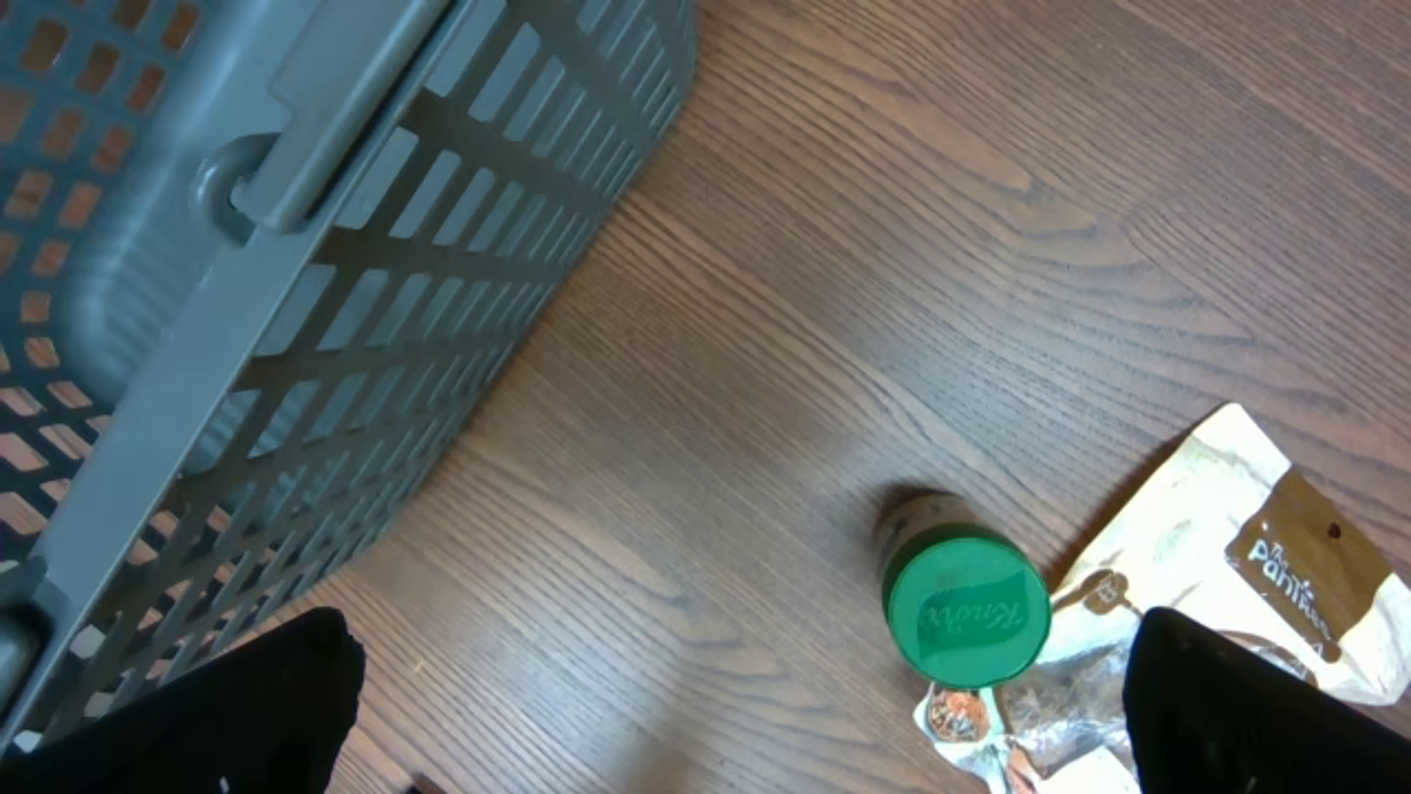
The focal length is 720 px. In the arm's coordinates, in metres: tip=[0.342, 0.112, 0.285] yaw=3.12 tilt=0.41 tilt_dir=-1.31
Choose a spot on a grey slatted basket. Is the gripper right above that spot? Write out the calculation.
Grey slatted basket: pixel (292, 250)
Going straight down, the gripper lands at: (770, 427)
Offset right in the image ≈ -0.087 m
Offset up in the image ≈ 0.059 m
Image right, in the arm's axes = (cos(yaw), sin(yaw)) = (cos(3.12), sin(3.12)) = (-1.000, 0.022)
Image up, in the arm's axes = (-sin(yaw), cos(yaw)) = (-0.022, -1.000)
Move = offset right × image right + offset up × image up = -0.087 × (-1.000, 0.022) + 0.059 × (-0.022, -1.000) = (0.086, -0.061) m
New position = tip + move = (0.342, 0.112) + (0.086, -0.061) = (0.428, 0.051) m
Length of the move = √(0.086² + (-0.061)²) = 0.105 m
Lined up (within 0.02 m)? 0.105 ≥ 0.02, so no
